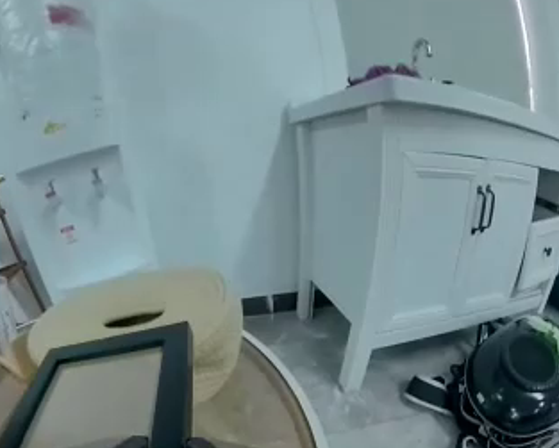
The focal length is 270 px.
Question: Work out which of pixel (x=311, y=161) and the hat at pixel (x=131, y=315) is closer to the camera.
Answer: Going with the hat at pixel (x=131, y=315).

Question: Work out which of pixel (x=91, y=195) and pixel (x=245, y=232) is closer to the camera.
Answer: Going with pixel (x=91, y=195).

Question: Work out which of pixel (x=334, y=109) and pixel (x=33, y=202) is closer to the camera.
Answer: Going with pixel (x=33, y=202).

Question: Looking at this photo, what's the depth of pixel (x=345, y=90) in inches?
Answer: 25.9 inches.

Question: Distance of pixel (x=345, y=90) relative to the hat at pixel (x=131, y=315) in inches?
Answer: Somewhere around 25.9 inches.

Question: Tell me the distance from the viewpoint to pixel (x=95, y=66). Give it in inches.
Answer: About 22.2 inches from the camera.

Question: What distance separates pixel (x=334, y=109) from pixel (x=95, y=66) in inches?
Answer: Close to 23.4 inches.

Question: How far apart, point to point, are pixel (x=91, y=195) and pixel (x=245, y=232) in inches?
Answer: Around 23.5 inches.

